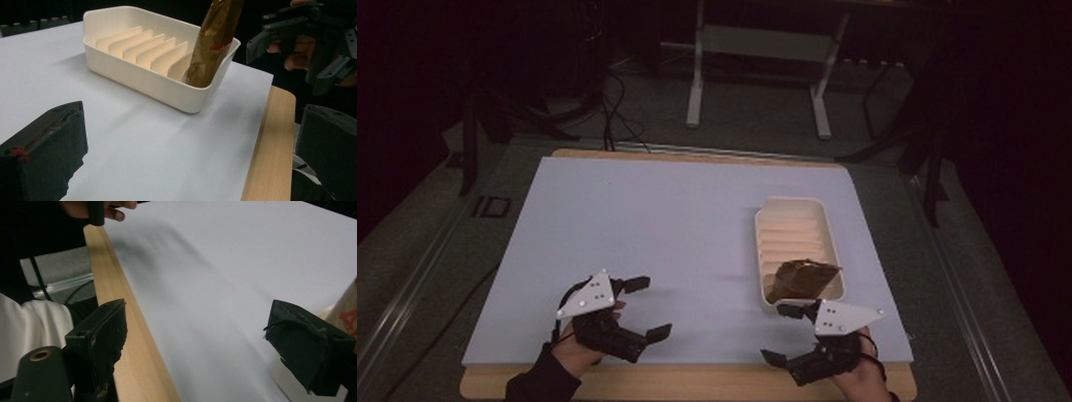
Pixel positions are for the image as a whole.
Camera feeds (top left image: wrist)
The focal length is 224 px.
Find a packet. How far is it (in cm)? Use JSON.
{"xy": [215, 37], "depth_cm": 28.0}
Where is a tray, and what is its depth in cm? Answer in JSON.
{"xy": [128, 73], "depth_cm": 33.8}
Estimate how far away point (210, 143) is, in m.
0.29
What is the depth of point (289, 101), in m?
0.47
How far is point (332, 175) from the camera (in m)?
0.07
